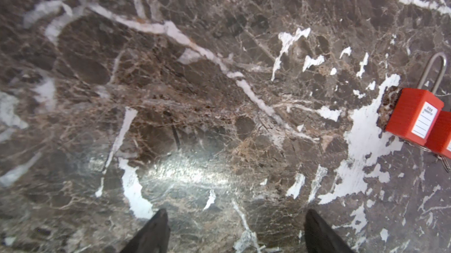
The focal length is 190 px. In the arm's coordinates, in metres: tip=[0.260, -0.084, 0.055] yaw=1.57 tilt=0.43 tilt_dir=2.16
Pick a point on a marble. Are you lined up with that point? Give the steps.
Marble: at (212, 66)
Going straight down, the gripper lands at: (208, 170)
Error right in the image ≈ 0.004 m
Error up in the image ≈ 0.069 m
Image right, in the arm's axes = (cos(yaw), sin(yaw)) = (cos(1.57), sin(1.57)) = (0.001, 1.000)
Image up, in the arm's axes = (-sin(yaw), cos(yaw)) = (-1.000, 0.001)
Move = error right · image right + error up · image up = 0.004 · (0.001, 1.000) + 0.069 · (-1.000, 0.001) = (-0.069, 0.004) m
New position = tip + move = (0.260, -0.084) + (-0.069, 0.004) = (0.191, -0.080) m
Distance to move = √((-0.069)² + 0.004²) = 0.069 m
Lined up (within 0.02 m)? 0.069 ≥ 0.02, so no
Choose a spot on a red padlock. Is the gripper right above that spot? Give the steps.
Red padlock: at (418, 106)
Going straight down, the gripper lands at: (208, 170)
Error right in the image ≈ 0.197 m
Error up in the image ≈ 0.035 m
Image right, in the arm's axes = (cos(yaw), sin(yaw)) = (cos(1.57), sin(1.57)) = (0.001, 1.000)
Image up, in the arm's axes = (-sin(yaw), cos(yaw)) = (-1.000, 0.001)
Move = error right · image right + error up · image up = 0.197 · (0.001, 1.000) + 0.035 · (-1.000, 0.001) = (-0.035, 0.197) m
New position = tip + move = (0.260, -0.084) + (-0.035, 0.197) = (0.225, 0.113) m
Distance to move = √((-0.035)² + 0.197²) = 0.200 m
Lined up (within 0.02 m)? 0.200 ≥ 0.02, so no
